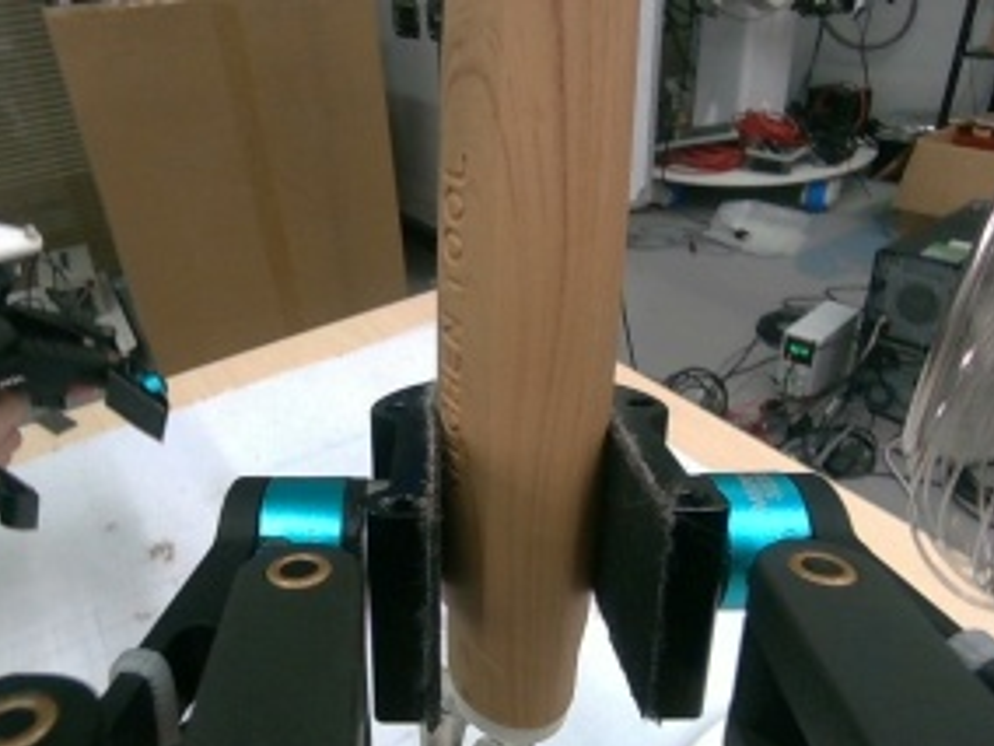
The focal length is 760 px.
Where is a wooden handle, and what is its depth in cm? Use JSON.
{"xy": [540, 54], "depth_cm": 7.7}
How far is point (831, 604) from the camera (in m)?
0.063
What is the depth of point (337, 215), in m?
2.038
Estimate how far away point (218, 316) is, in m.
2.023
